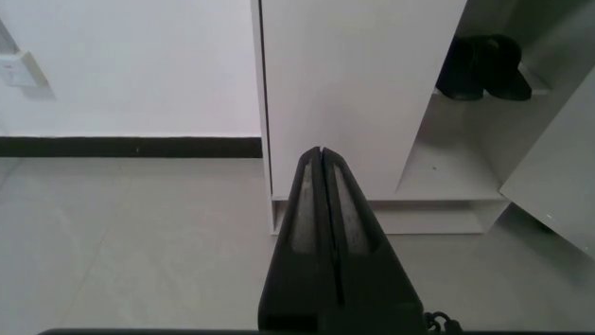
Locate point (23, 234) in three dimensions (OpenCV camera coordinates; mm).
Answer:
(-628, 153, 702)

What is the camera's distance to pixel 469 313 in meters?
0.599

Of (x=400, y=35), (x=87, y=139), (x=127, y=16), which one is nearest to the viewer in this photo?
(x=400, y=35)

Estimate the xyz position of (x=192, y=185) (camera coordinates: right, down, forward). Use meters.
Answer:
(-0.271, 0.045, 0.799)

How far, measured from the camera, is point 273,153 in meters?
0.500

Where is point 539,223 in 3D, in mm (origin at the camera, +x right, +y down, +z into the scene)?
(583, 136, 744)

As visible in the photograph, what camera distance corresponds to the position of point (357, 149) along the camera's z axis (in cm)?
50.7

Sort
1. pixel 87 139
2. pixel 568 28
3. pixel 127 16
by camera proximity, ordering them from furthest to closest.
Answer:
pixel 87 139
pixel 127 16
pixel 568 28

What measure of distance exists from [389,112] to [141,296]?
0.576 meters

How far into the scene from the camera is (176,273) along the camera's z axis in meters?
0.639

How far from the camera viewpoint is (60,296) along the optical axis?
607mm

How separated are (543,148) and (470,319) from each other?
1.121 ft

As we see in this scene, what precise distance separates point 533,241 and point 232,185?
0.726 meters

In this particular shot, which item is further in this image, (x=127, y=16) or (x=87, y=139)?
(x=87, y=139)

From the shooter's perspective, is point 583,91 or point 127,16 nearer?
point 583,91

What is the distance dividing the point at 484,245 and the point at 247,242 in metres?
0.536

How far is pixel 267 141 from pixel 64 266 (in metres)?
0.540

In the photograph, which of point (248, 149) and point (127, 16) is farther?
point (248, 149)

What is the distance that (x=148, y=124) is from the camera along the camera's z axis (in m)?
0.790

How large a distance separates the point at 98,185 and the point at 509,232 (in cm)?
101.8

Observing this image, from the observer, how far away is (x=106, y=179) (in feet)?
2.658

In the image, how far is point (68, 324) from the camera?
21.90 inches

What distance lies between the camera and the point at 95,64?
67.8 centimetres
